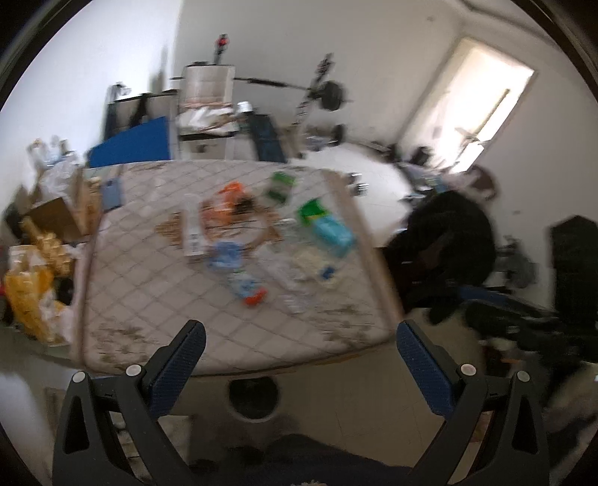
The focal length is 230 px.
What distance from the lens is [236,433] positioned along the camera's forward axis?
0.841 m

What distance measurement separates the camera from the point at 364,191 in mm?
2129

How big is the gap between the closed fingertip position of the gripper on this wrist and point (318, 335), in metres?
0.433

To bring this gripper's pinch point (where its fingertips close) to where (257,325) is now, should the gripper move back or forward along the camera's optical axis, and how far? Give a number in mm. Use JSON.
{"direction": "forward", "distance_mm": 368}

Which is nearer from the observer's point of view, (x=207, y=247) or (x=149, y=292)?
(x=149, y=292)

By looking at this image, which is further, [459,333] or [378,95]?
[378,95]

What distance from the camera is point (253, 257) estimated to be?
59.1 centimetres

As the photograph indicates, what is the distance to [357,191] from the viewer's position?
2.083m

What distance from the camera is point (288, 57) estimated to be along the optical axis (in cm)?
167.1

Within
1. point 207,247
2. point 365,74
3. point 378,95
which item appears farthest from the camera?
point 378,95

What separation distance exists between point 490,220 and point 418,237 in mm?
420

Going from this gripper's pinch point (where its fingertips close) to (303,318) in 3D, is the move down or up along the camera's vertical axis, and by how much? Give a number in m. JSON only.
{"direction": "down", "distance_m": 0.121}

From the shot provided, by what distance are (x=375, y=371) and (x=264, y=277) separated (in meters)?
1.089

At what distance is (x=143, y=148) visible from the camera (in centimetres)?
83.5

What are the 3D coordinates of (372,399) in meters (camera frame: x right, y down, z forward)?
(0.424, 0.868, 1.133)

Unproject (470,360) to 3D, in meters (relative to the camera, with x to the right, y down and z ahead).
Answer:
(1.524, 0.961, 1.499)

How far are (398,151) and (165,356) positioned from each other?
3348 mm

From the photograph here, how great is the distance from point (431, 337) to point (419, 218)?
1.022 m

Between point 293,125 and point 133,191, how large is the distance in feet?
7.224

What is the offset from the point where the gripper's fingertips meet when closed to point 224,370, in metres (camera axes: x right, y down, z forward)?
(-0.164, 0.214, 0.299)

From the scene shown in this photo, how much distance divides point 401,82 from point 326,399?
3279mm

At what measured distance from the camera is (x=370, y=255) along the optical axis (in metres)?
0.728

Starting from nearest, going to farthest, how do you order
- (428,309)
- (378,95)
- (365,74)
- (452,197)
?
(452,197), (428,309), (365,74), (378,95)

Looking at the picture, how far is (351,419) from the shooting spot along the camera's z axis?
103.5 centimetres

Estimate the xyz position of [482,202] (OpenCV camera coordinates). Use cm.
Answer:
(184.7, -53.0, 177.7)

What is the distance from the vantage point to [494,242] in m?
0.831

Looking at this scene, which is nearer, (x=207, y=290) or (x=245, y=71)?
(x=207, y=290)
